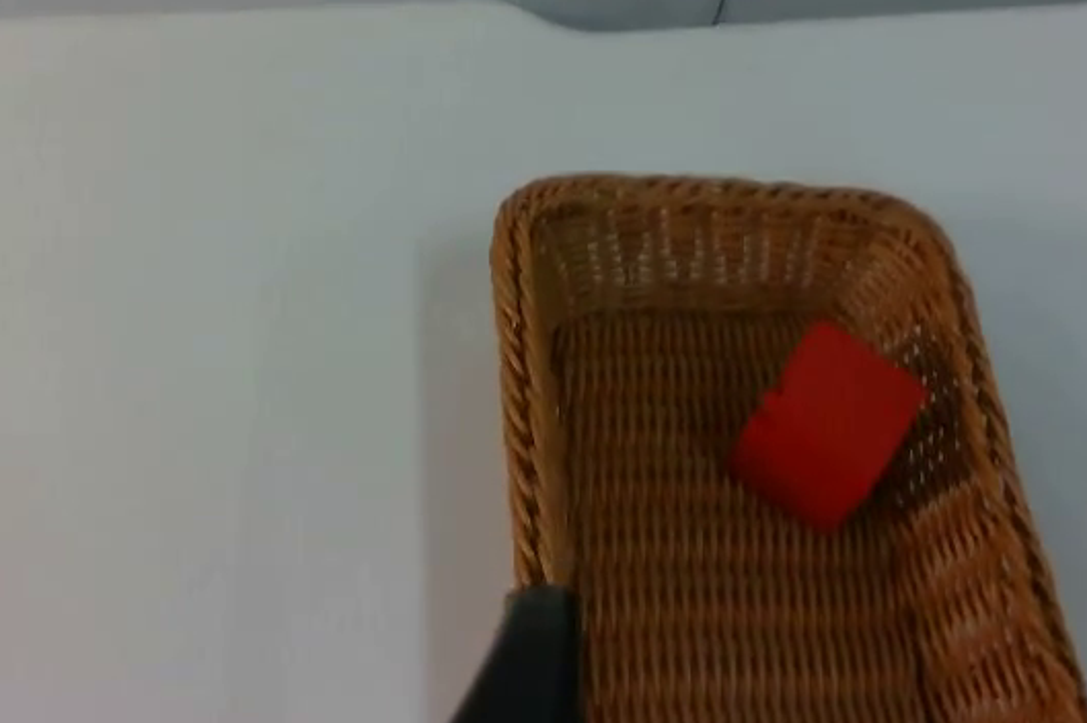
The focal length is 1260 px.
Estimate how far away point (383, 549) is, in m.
0.474
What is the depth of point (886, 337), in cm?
52.0
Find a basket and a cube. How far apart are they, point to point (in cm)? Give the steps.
Basket: at (535, 407), depth ≈ 43.9 cm
Cube: at (829, 424), depth ≈ 44.8 cm
Offset in the image plane ≈ 10.5 cm
Depth offset = 44.8 − 43.9 = 0.9 cm
Distance = √(offset in the image plane² + depth offset²) = √(10.5² + 0.9²) = 10.5 cm
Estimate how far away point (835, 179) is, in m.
0.614
